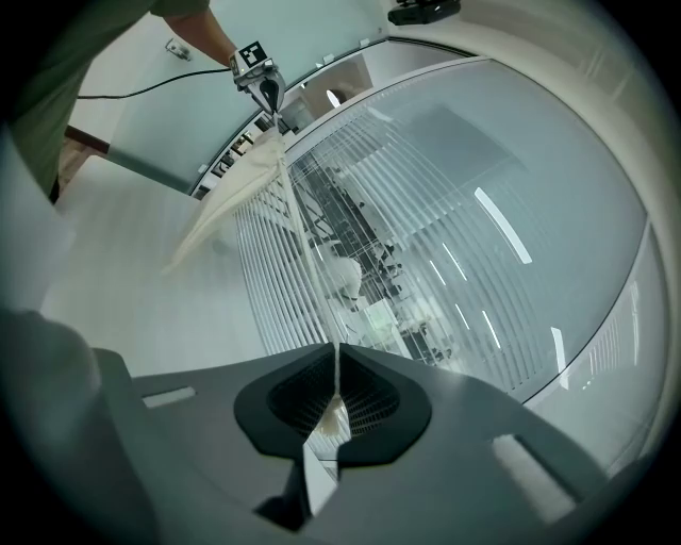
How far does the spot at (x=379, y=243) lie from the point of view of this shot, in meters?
0.399 m
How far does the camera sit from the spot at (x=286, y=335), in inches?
18.3 in
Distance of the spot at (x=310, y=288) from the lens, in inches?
17.9 in
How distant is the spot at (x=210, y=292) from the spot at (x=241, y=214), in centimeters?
39.0 cm
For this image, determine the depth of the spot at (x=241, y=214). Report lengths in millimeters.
600 mm
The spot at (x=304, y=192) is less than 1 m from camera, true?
yes
